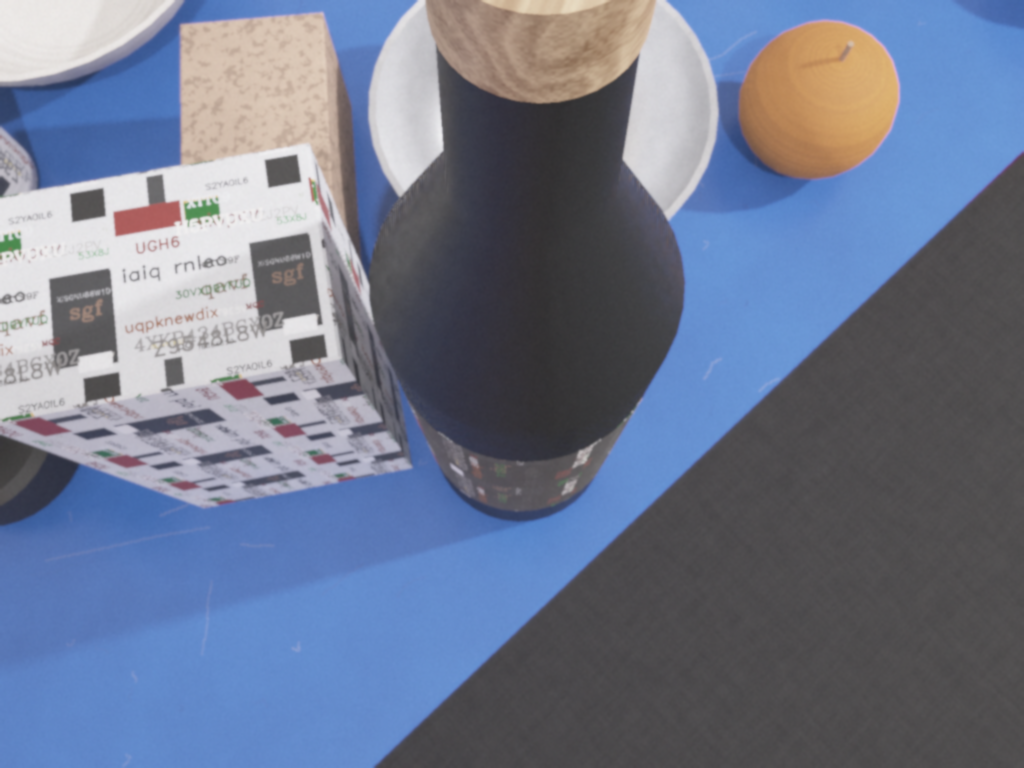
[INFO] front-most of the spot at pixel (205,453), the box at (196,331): box at (196,331)
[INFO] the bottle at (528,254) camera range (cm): 15.7
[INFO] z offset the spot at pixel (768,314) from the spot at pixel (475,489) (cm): 9.3
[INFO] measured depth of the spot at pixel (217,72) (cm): 35.8
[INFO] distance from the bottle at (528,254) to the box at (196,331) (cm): 10.9
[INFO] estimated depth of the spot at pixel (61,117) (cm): 43.2
